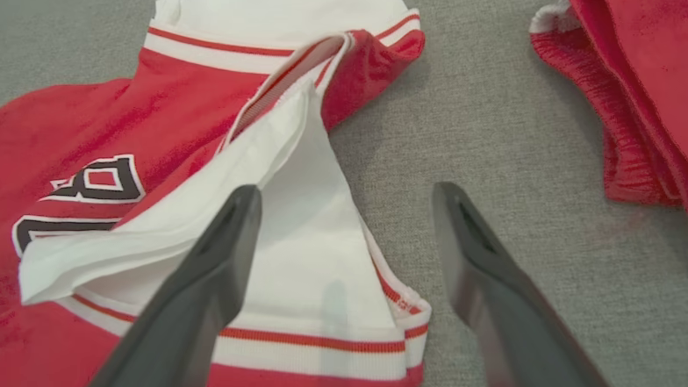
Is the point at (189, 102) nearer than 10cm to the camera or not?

no

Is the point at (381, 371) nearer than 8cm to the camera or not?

no

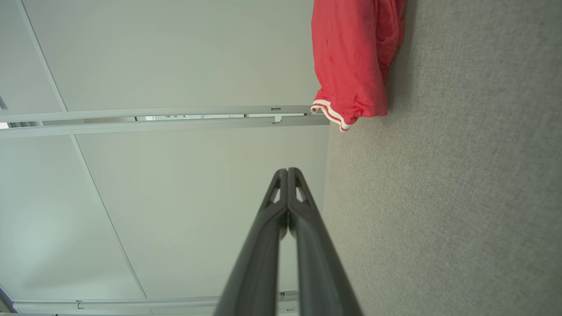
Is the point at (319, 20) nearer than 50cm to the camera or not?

yes

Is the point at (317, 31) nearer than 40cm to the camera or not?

yes

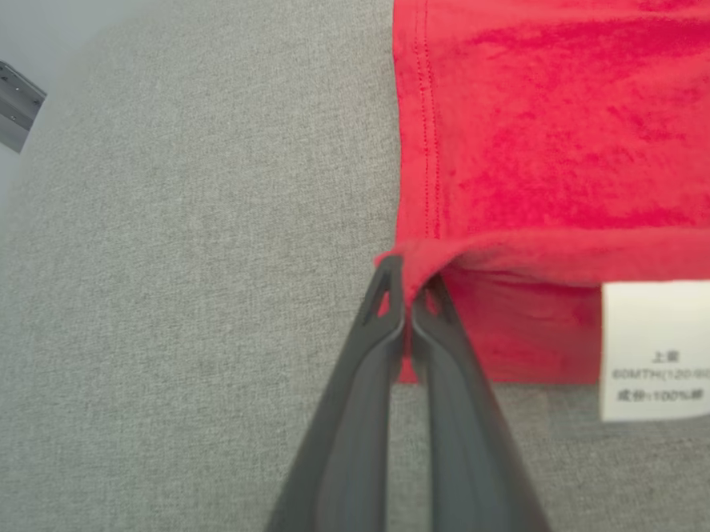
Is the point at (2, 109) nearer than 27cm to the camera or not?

no

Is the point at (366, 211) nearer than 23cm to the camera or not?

yes

